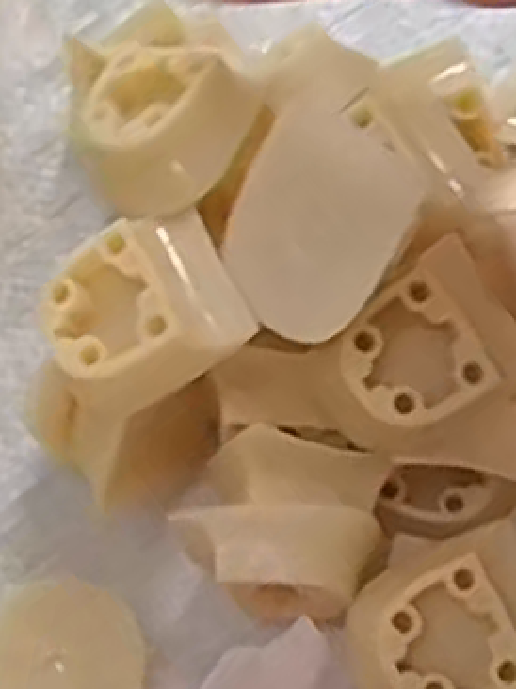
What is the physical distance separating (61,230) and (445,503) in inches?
5.03

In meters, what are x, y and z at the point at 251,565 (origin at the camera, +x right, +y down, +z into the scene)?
(-0.001, 0.049, 0.266)

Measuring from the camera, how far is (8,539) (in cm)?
31.2

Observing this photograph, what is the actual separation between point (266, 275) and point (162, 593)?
0.096 metres

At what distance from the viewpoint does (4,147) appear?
33.4cm

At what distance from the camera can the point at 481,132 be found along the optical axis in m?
0.293

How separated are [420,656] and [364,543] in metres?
0.028

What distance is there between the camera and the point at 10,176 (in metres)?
0.332

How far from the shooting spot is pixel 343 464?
27.8 cm

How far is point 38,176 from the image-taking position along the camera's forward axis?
1.089 feet

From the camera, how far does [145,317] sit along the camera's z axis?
0.255m

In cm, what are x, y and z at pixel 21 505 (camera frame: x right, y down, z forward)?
(-6.1, 4.2, 31.4)

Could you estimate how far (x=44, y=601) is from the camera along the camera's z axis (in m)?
0.284

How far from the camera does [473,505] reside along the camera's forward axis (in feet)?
0.962

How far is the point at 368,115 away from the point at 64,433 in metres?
0.102

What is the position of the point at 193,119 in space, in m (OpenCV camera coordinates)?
(-0.015, -0.051, 0.268)
